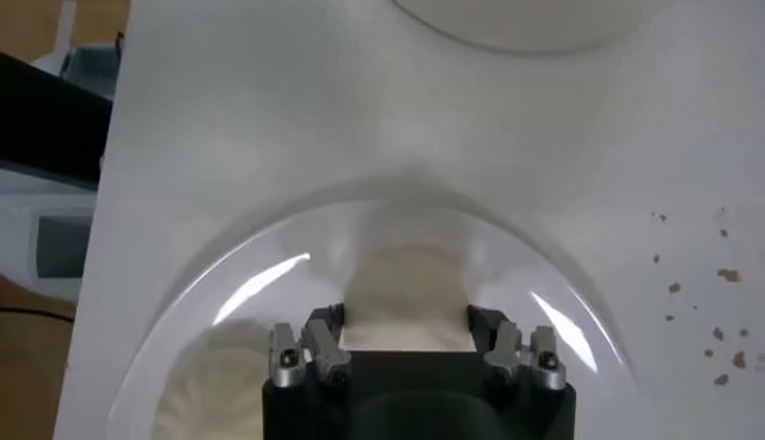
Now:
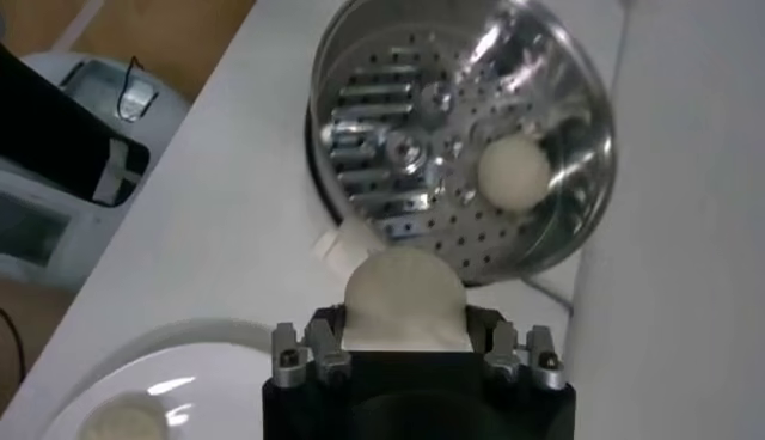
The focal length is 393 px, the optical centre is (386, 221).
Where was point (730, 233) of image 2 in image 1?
out of view
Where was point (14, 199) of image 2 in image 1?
[64, 219]
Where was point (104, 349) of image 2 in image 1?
[158, 285]
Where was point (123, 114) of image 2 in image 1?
hidden
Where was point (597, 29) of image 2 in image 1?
out of view
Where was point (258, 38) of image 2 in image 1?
out of view
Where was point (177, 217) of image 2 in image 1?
[187, 69]
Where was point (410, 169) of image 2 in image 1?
out of view
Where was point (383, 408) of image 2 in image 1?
on the gripper
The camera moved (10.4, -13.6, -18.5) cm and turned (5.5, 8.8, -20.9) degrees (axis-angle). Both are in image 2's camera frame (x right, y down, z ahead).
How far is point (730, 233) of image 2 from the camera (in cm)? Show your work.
Same point in image 1: out of view, so can't triangulate
Depth: about 40.4 cm
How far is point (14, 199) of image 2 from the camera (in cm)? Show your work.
Same point in image 1: (64, 219)
Lens distortion: small
Without the rotation = (64, 219) rotated by (-5.5, -8.8, 20.9) degrees = (-27, 115)
Parallax in y = 115 - 199 = -84 px
Pixels from centre = 115 - 221 = -106 px
Depth = (focal length * move down - pixels from centre * move ahead) / parallax = (393 * (-13.6) - (-106) * (-18.5)) / (-84) = (-5344.8 - 1961) / (-84) = -7305.8 / (-84) = 87.0 cm
